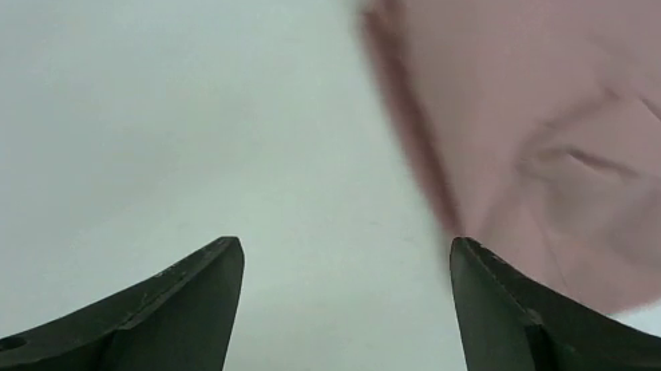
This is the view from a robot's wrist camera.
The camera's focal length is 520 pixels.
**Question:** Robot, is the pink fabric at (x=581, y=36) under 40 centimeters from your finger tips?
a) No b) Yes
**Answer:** b) Yes

